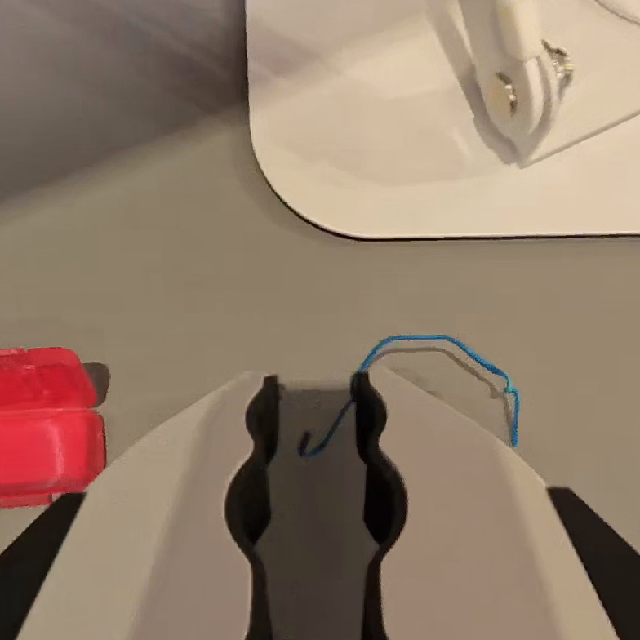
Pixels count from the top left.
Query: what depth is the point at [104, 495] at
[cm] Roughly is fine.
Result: It's 9 cm away.
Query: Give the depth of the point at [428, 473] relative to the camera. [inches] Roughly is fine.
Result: Maybe 4 in.
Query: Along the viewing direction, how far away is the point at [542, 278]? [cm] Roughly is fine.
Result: About 17 cm from the camera.
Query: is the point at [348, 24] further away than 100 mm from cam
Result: Yep
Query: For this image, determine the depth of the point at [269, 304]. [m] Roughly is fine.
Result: 0.17 m, roughly.
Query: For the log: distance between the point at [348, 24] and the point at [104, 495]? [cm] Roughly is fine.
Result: I get 14 cm.
